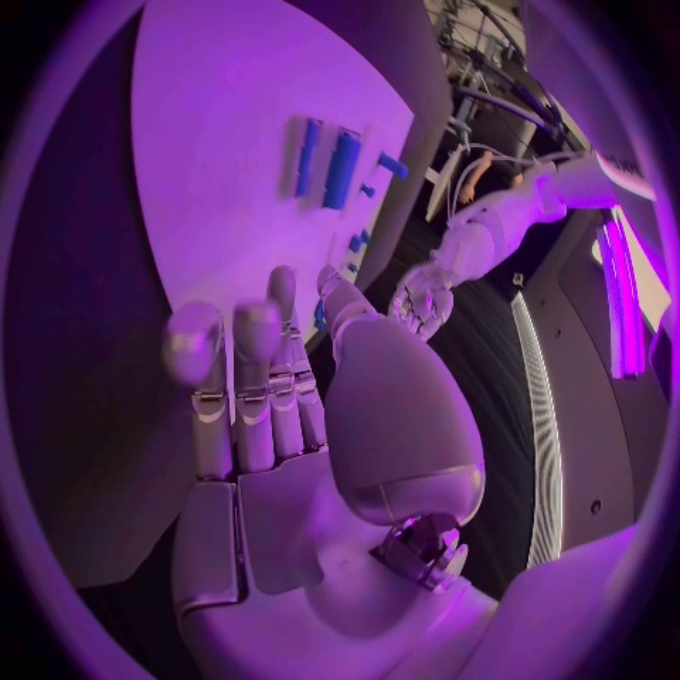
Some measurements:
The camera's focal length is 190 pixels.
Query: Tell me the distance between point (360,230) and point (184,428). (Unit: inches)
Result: My estimate is 14.3 inches.
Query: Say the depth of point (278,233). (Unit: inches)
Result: Looks like 6.6 inches.
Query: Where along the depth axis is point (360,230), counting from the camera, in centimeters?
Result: Point (360,230) sits about 32.7 centimeters away.
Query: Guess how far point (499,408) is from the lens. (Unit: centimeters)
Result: It's roughly 112.8 centimeters from the lens.
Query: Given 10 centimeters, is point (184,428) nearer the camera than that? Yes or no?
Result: No.
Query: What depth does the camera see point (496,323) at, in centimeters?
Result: Around 165.1 centimeters.
